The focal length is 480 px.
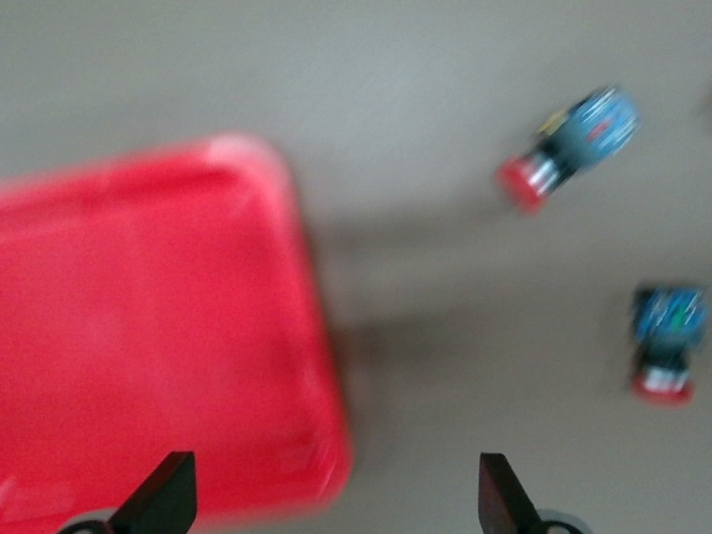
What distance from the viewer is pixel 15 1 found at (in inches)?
12.16

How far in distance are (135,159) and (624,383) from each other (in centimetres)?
39.0

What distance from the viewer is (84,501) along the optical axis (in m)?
0.40

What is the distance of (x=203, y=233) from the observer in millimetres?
340

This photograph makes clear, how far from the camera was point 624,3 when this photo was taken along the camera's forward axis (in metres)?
0.29

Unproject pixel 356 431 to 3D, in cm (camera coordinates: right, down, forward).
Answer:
(0.0, 13.0, 37.5)

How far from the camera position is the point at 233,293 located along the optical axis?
35.1cm

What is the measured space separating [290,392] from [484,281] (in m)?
0.17

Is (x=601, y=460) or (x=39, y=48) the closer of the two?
(x=39, y=48)

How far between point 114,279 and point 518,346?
11.82 inches

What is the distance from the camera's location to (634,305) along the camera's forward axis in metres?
0.34

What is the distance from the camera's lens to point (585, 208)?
0.33m

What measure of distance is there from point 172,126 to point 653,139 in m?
0.32

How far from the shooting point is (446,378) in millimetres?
362

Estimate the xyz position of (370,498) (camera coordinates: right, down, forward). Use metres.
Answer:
(0.012, 0.192, 0.391)

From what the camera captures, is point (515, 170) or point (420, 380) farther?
point (420, 380)

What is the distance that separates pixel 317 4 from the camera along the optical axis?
30.2 centimetres

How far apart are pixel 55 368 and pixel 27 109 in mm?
189

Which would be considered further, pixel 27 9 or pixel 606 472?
pixel 606 472

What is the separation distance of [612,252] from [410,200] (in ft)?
0.49

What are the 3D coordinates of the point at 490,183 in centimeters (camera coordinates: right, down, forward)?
(9.2, -5.6, 32.5)
